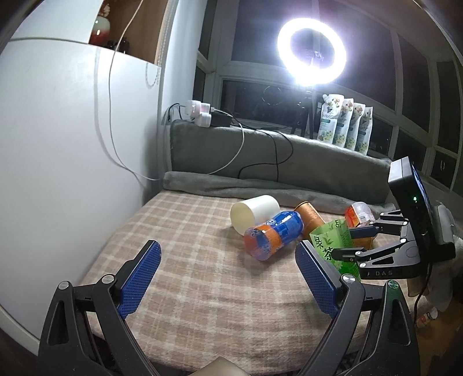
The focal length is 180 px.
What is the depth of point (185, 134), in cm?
50.8
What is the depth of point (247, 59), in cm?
97.6
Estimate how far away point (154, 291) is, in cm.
21.2
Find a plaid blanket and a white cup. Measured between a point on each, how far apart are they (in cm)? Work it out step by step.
Plaid blanket: pixel (211, 302), depth: about 21.3 cm
White cup: pixel (253, 212), depth: about 33.2 cm
Difference in the image plane: about 13.5 cm
Depth difference = 33.2 - 21.3 = 11.9 cm
Straight-line distance = sqrt(difference in the image plane^2 + depth difference^2) = sqrt(13.5^2 + 11.9^2) = 18.0 cm
